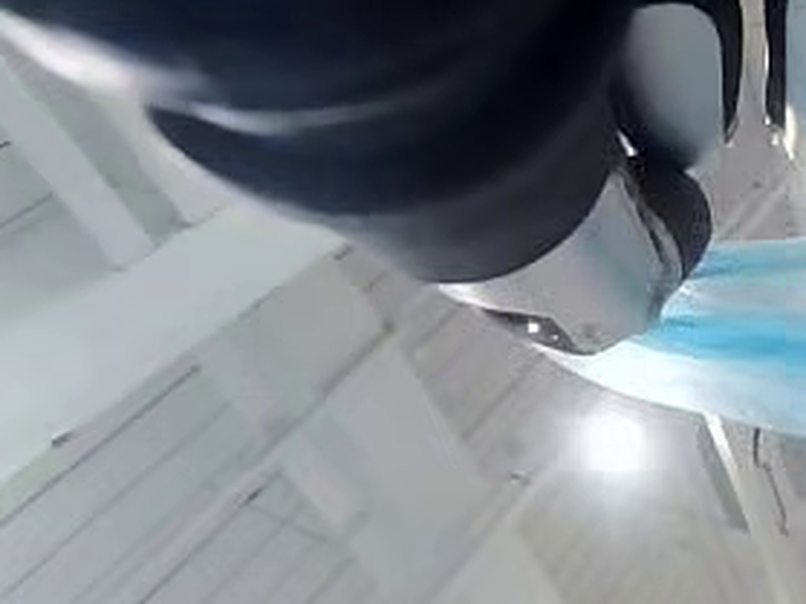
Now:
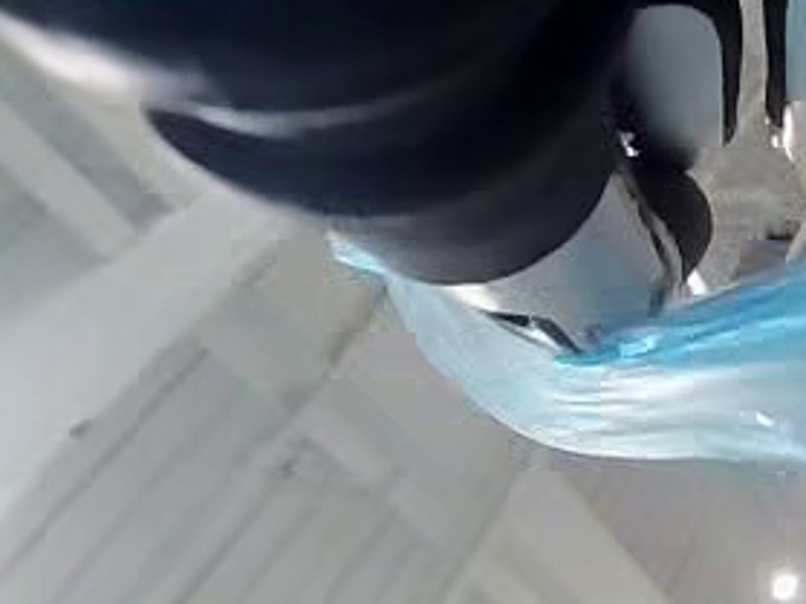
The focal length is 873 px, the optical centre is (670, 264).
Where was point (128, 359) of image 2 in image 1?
[116, 373]
